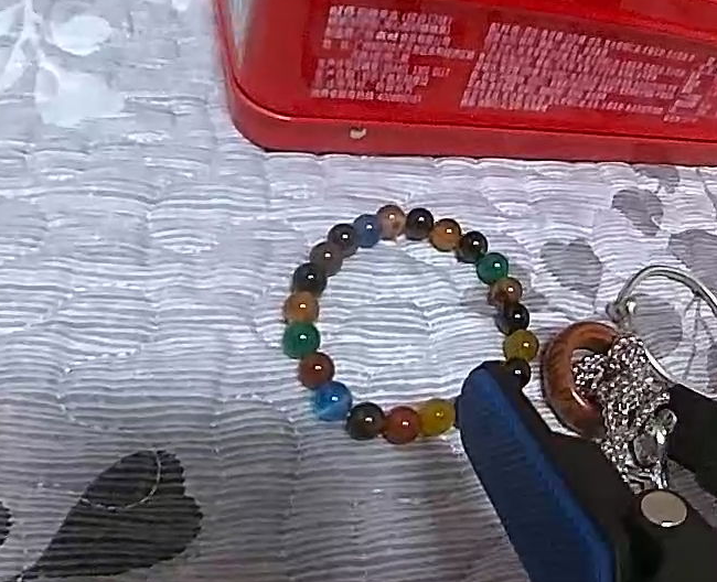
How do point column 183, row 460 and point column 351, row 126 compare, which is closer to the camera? Point column 183, row 460 is closer.
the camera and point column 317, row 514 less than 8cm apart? No.
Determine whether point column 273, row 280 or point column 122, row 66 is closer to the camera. Should be point column 273, row 280.
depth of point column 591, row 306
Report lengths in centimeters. 18.2cm, roughly.
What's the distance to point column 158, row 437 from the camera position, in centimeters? Maybe 12.9cm.
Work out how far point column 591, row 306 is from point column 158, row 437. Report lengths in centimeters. My estimate is 11.9cm.
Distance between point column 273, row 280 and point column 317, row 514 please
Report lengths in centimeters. The distance is about 5.7cm.
